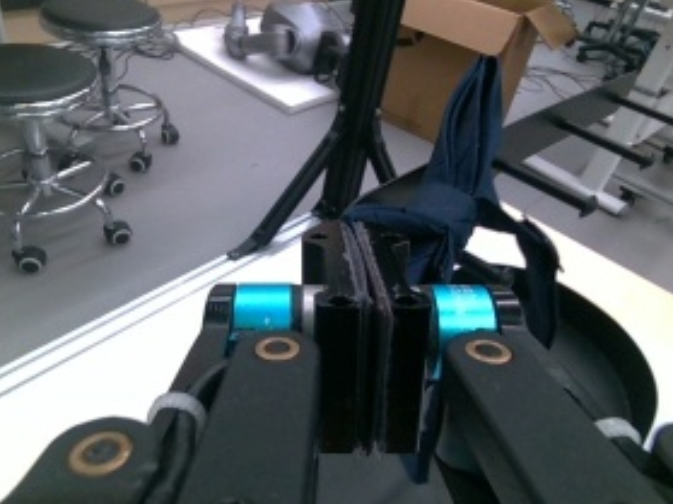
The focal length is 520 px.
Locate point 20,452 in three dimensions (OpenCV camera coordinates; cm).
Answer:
(-17.3, 11.0, 27.3)

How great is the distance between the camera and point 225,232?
1411 millimetres

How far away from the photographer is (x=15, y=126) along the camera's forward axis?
1628 millimetres

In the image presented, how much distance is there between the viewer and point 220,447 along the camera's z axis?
0.054m

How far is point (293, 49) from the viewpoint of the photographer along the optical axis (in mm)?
2182

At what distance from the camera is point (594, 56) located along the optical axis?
3403 mm

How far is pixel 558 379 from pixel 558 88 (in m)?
3.091

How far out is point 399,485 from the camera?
293 millimetres

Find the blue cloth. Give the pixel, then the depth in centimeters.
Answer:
(464, 157), 16.4 centimeters

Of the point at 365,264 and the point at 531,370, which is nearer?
the point at 531,370

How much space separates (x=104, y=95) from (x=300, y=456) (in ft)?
5.501

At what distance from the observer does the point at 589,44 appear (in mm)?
3448

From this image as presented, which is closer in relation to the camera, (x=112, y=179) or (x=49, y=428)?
(x=49, y=428)

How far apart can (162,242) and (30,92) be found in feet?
1.554

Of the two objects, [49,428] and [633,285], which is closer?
[49,428]

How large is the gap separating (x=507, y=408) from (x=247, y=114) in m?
2.024

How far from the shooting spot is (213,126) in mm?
1849

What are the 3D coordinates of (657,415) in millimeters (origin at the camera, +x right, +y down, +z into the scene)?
(212, 109, 363)
